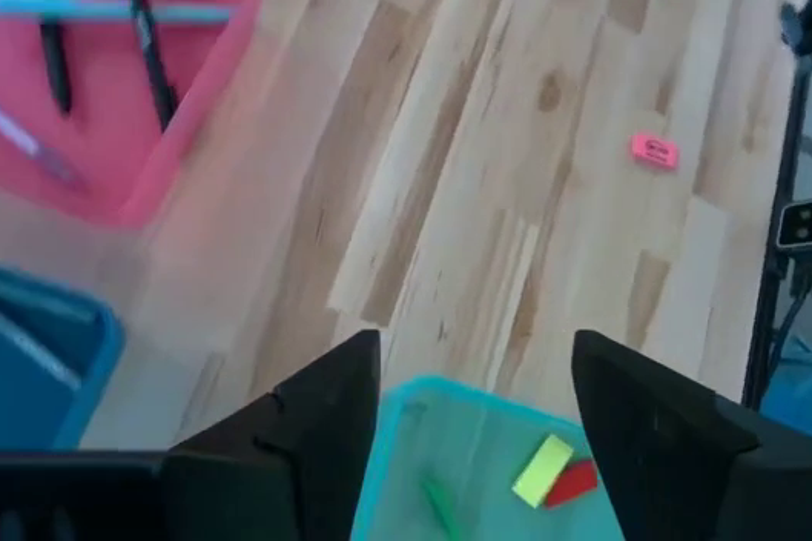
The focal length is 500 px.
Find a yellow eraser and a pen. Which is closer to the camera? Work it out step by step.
Yellow eraser: pixel (548, 463), depth ≈ 35.7 cm
Pen: pixel (163, 92), depth ≈ 30.0 cm
Compare the depths: 30.0 < 35.7
Closer to the camera: pen
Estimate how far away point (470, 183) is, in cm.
37.5
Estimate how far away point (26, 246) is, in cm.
28.1
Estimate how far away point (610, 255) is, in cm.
40.7
